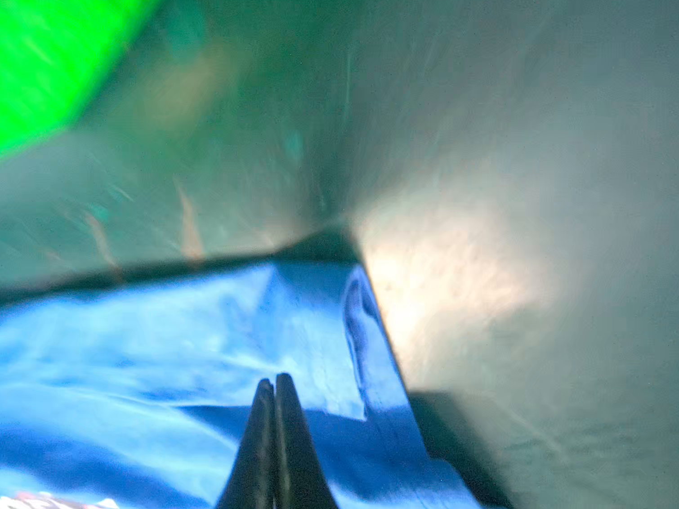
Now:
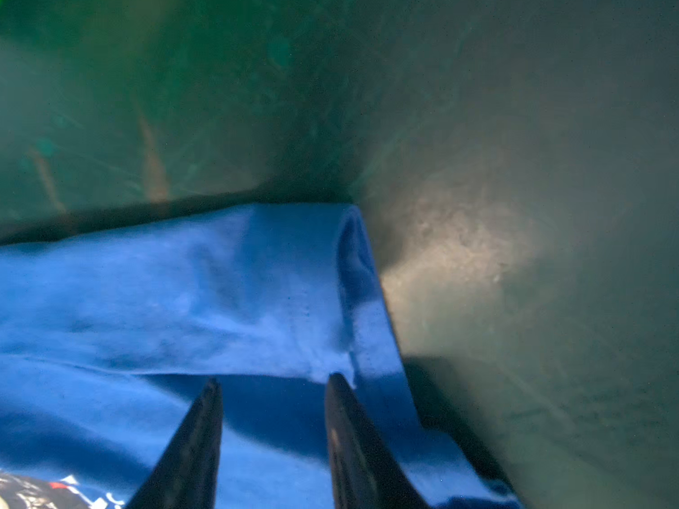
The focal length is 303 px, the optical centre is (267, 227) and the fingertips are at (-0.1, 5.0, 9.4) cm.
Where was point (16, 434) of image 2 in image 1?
[60, 460]
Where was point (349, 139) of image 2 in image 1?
[351, 211]
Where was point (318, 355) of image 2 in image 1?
[332, 390]
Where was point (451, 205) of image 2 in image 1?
[441, 263]
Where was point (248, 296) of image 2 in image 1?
[270, 339]
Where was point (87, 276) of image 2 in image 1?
[132, 320]
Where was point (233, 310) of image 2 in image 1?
[257, 350]
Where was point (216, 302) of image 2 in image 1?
[243, 343]
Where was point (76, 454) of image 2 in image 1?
[113, 479]
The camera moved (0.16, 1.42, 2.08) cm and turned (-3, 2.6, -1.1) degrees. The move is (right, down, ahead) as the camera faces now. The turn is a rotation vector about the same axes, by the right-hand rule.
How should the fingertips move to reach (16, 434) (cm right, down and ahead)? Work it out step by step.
Same point in image 1: (60, 460)
Lens distortion: small
With the camera's turn undone = (60, 460) rotated by (3, -2.6, 1.1) degrees = (43, 439)
Shift in x = 43 - 16 = 27 px
Pixels from centre = 43 - 267 = -224 px
Depth = (focal length * move right - pixels from centre * move ahead) / shift = (303 * 0.16 - (-224) * 2.08) / 27 = (48.48 - (-465.92)) / 27 = 514.4 / 27 = 19.1 cm
Right of the camera ≈ -15.9 cm
Down from the camera ≈ 12.3 cm
Offset = (right, down, depth) - fingertips = (-15.9, 12.3, 19.1) - (-0.1, 5.0, 9.4) = (-15.8, 7.3, 9.7) cm
Between the fingers? no
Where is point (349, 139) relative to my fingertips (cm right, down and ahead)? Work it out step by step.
Same point in image 1: (351, 211)
Lens distortion: small, but non-square pixels can throw off triangulation
Estimated depth ≈ 9.3 cm
Right of the camera ≈ 2.5 cm
Down from the camera ≈ -2.5 cm
Offset = (right, down, depth) - fingertips = (2.5, -2.5, 9.3) - (-0.1, 5.0, 9.4) = (2.6, -7.5, -0.1) cm
Between the fingers? no
